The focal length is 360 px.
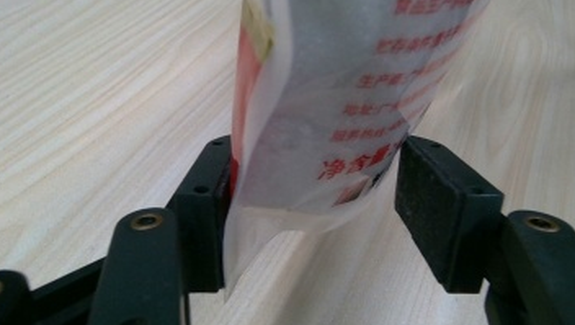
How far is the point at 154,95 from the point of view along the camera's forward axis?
0.207m

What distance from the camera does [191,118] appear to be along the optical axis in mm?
199

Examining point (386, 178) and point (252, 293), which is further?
point (386, 178)

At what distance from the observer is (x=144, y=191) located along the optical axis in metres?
0.169

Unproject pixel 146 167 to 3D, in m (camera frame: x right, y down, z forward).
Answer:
(-0.069, 0.002, 0.177)

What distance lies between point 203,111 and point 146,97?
0.114ft

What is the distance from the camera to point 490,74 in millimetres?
248

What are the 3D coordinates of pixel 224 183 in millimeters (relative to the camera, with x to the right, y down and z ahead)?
(-14, 5, 83)

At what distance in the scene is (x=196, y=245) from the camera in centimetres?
7.7

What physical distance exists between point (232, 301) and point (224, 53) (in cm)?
16.0

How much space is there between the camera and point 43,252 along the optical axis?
0.485 feet

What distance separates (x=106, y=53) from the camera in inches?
8.88

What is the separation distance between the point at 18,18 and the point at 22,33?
18mm

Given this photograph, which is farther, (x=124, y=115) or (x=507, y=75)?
(x=507, y=75)

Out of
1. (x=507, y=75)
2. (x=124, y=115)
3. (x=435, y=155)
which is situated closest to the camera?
(x=435, y=155)

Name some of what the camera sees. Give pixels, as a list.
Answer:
- translucent plastic bag [345, 72]

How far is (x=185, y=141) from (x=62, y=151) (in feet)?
0.193

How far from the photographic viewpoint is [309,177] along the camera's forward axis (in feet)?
0.273
